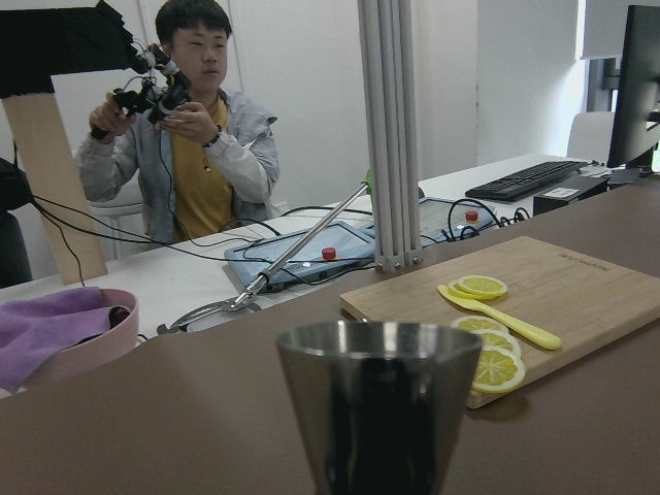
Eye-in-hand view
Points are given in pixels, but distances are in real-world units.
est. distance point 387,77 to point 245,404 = 41.8 centimeters.
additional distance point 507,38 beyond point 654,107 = 126.1 centimeters.
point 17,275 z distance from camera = 125.3 centimeters.
